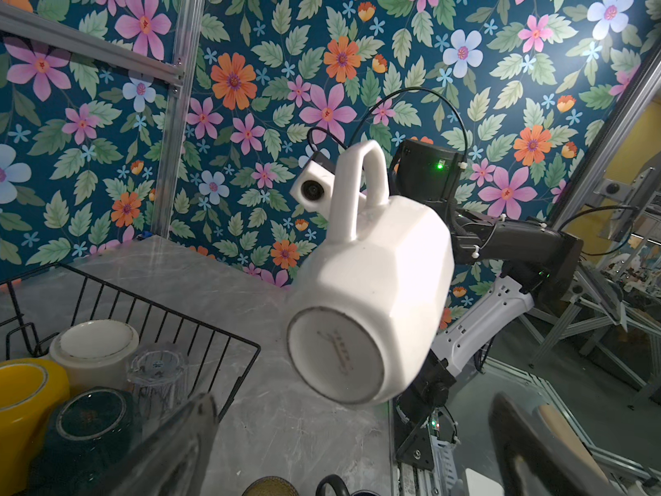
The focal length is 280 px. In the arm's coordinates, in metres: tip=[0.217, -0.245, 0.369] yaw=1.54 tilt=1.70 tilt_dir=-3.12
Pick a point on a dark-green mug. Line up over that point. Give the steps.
Dark-green mug: pixel (89, 429)
Where the gripper would land: below the image
Offset right in the image ≈ -0.172 m
Offset up in the image ≈ 0.112 m
Image right, in the arm's axes = (cos(yaw), sin(yaw)) = (cos(1.54), sin(1.54)) = (0.031, 1.000)
Image up, in the arm's axes = (-sin(yaw), cos(yaw)) = (-1.000, 0.031)
Move = offset right × image right + offset up × image up = -0.172 × (0.031, 1.000) + 0.112 × (-1.000, 0.031) = (-0.117, -0.169) m
Target = tip + move = (0.217, -0.245) + (-0.117, -0.169) = (0.100, -0.414) m
Length of the move = √((-0.117)² + (-0.169)²) = 0.206 m
Lined up before moving (within 0.02 m)? 0.206 ≥ 0.02, so no
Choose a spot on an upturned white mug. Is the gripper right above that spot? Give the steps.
Upturned white mug: pixel (95, 347)
Where the gripper would land: below the image
Offset right in the image ≈ -0.249 m
Offset up in the image ≈ 0.212 m
Image right, in the arm's axes = (cos(yaw), sin(yaw)) = (cos(1.54), sin(1.54)) = (0.031, 1.000)
Image up, in the arm's axes = (-sin(yaw), cos(yaw)) = (-1.000, 0.031)
Move = offset right × image right + offset up × image up = -0.249 × (0.031, 1.000) + 0.212 × (-1.000, 0.031) = (-0.220, -0.242) m
Target = tip + move = (0.217, -0.245) + (-0.220, -0.242) = (-0.003, -0.487) m
Length of the move = √((-0.220)² + (-0.242)²) = 0.327 m
Lined up (within 0.02 m)? 0.327 ≥ 0.02, so no
